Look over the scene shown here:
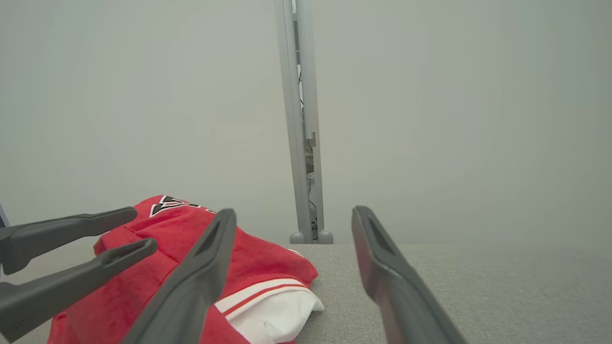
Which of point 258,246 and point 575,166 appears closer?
point 258,246

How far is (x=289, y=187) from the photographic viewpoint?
725 mm

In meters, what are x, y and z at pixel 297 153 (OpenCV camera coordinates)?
(-0.021, -0.045, 0.704)

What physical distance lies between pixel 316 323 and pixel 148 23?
0.712 meters

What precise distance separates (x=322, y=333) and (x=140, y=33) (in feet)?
2.381

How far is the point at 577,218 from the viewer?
0.667 metres

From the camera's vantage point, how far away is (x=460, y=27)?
599mm

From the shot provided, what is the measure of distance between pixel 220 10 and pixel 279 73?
180mm

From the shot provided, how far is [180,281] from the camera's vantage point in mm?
71

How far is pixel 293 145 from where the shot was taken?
700mm

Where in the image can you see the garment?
(267, 284)

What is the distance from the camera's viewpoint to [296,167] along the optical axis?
2.343 feet

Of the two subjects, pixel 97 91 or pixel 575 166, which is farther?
pixel 97 91

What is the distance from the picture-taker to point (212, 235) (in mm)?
91

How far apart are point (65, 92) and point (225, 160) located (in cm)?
44.9

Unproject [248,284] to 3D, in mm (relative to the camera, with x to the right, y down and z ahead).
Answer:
(-52, 101, 250)

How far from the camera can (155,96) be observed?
2.266ft

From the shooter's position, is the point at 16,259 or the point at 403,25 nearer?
the point at 16,259
